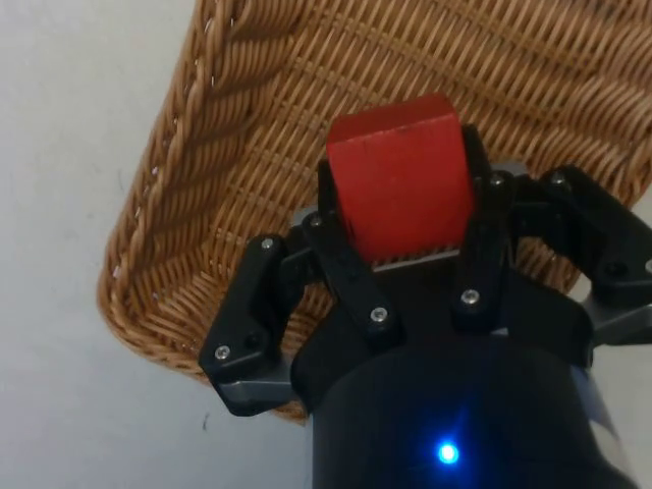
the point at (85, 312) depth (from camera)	37.9 cm.
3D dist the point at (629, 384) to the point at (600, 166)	16.1 cm.
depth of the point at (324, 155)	30.4 cm.
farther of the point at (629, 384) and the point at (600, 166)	The point at (629, 384).
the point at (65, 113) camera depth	32.1 cm.
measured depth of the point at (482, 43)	27.6 cm.
